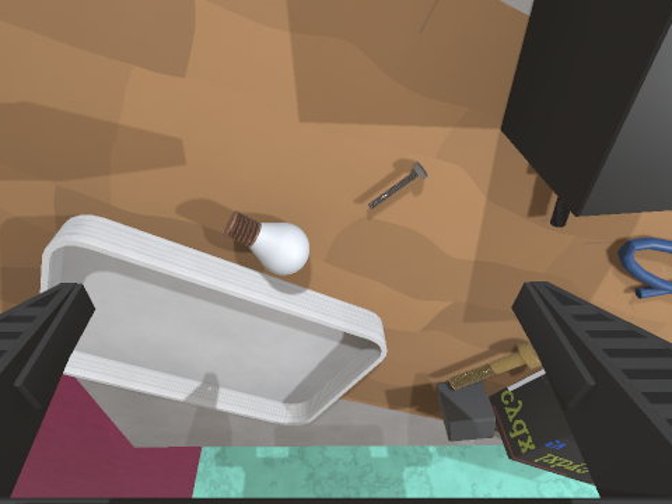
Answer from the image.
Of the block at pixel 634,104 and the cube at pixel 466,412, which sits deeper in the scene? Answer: The cube lies farther out.
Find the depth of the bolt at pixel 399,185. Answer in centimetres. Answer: I'd say 15.8 cm.
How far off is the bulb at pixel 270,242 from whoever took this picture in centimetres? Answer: 15.6 cm, roughly.
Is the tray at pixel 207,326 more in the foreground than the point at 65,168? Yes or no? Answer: No.
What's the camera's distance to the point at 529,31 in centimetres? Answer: Maybe 12.5 cm.
